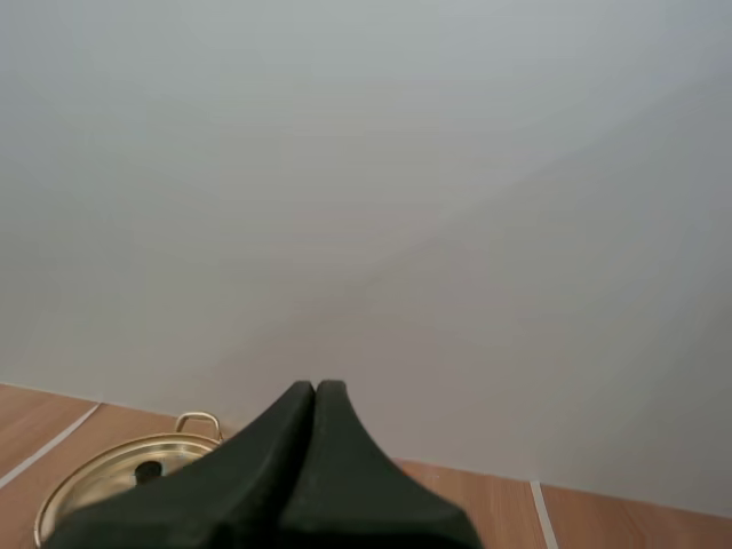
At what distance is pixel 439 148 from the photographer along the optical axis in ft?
1.532

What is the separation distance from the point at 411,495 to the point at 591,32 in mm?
487

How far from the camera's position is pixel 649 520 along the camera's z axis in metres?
0.529

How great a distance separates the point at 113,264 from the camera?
22.58 inches

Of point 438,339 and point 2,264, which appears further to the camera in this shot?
point 2,264

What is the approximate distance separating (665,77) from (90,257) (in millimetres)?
685

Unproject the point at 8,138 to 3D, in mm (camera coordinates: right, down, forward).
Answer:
(-442, -172, 539)

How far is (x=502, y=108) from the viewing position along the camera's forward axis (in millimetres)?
446

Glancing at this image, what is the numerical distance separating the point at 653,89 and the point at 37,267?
2.498ft

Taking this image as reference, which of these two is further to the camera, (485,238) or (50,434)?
(50,434)

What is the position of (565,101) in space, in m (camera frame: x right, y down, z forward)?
(0.195, -0.176, 0.436)

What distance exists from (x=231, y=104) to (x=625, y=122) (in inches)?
16.08

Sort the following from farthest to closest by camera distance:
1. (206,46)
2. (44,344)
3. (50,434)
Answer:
(44,344) → (50,434) → (206,46)

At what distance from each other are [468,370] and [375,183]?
251mm

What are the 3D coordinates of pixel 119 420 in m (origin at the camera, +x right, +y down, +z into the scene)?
(-0.348, 0.198, 0.614)

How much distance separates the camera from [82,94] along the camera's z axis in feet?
1.661

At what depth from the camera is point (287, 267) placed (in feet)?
1.758

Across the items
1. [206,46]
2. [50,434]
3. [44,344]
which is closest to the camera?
[206,46]

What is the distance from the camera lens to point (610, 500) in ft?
1.826

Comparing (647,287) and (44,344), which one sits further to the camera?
(44,344)

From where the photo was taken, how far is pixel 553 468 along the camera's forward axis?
56.6 centimetres

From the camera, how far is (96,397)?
64.9 centimetres

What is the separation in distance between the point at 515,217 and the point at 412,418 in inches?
11.19
